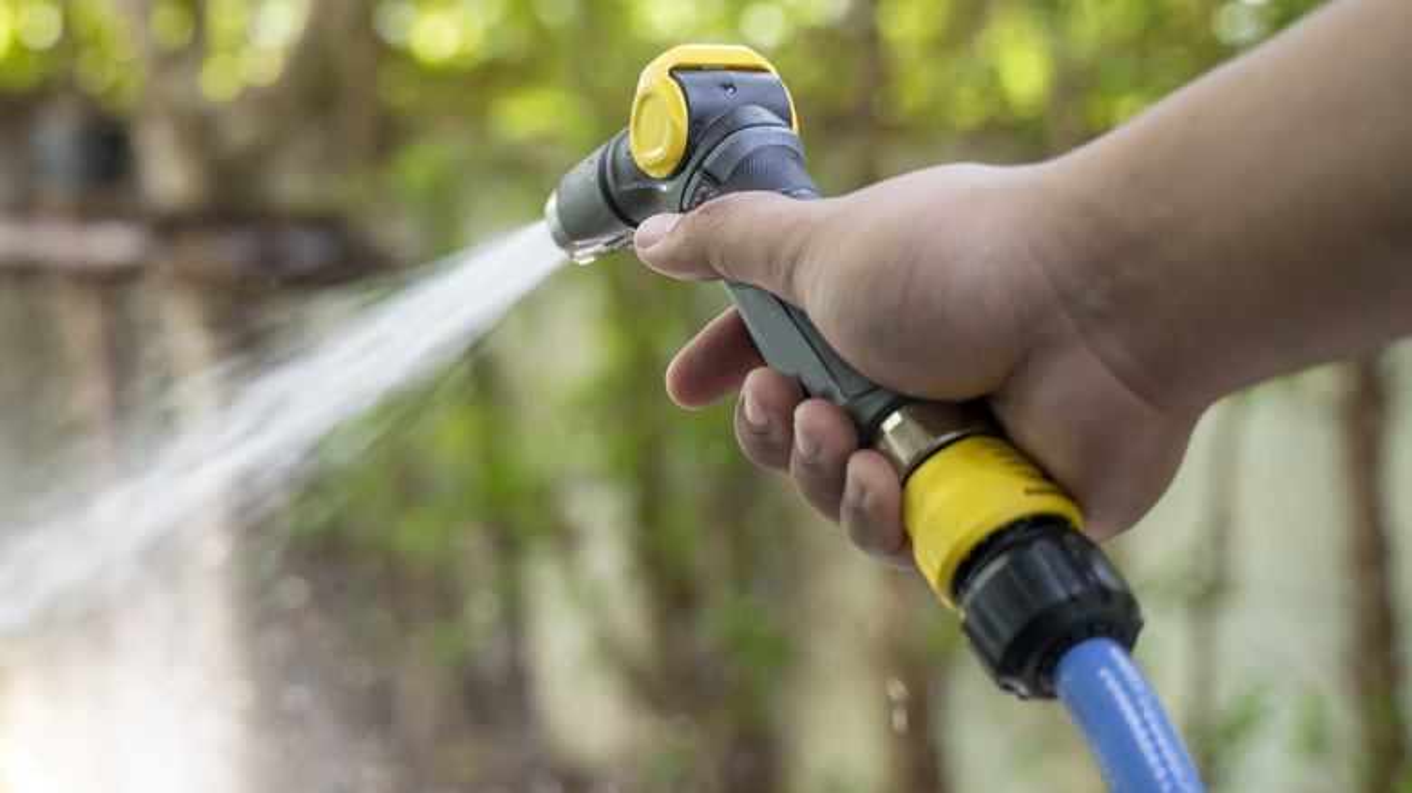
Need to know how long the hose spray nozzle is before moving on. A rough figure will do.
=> about 179mm
